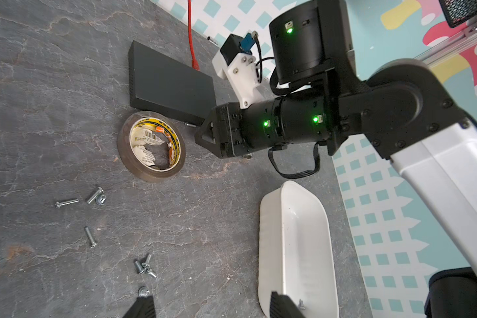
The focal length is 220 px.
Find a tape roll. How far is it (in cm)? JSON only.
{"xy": [146, 122], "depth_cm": 32.7}
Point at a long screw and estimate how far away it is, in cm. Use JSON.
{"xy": [93, 242], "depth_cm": 25.2}
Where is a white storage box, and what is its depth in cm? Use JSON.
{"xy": [297, 272], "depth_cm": 45.9}
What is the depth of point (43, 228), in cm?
22.9
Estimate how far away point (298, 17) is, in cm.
19.5
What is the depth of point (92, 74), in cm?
31.3
